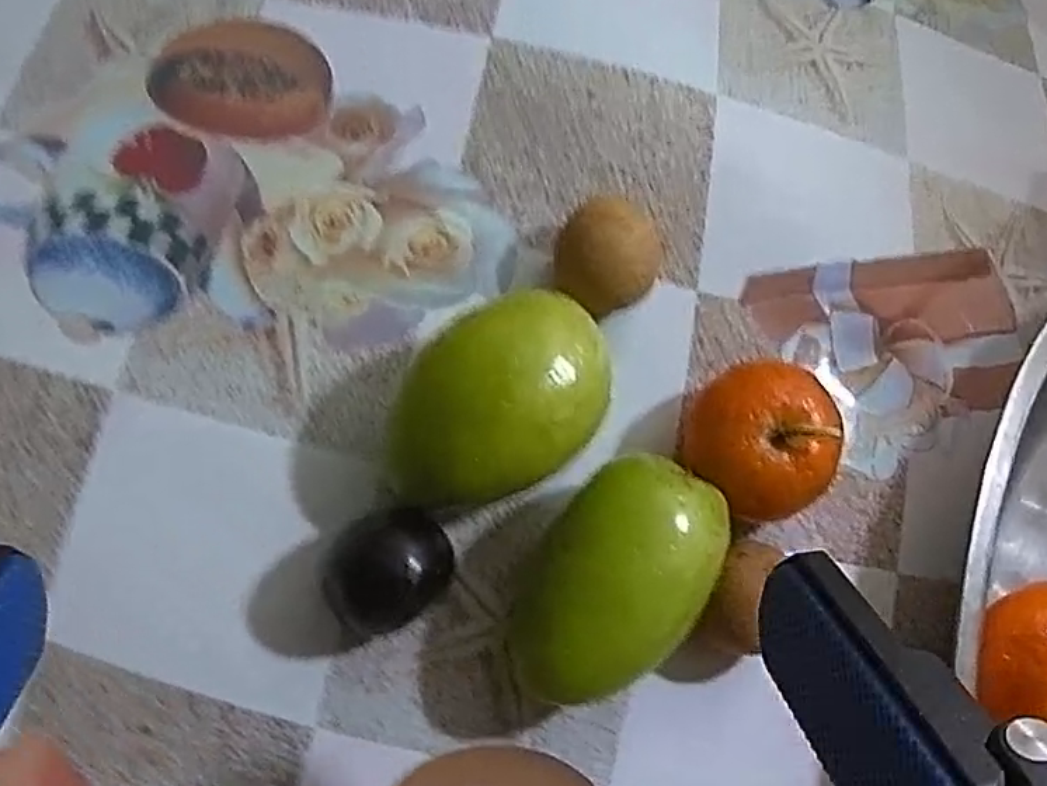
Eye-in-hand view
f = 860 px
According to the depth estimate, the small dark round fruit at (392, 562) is 16.3 centimeters from the camera.
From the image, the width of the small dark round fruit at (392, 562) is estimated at 2.8 centimeters.
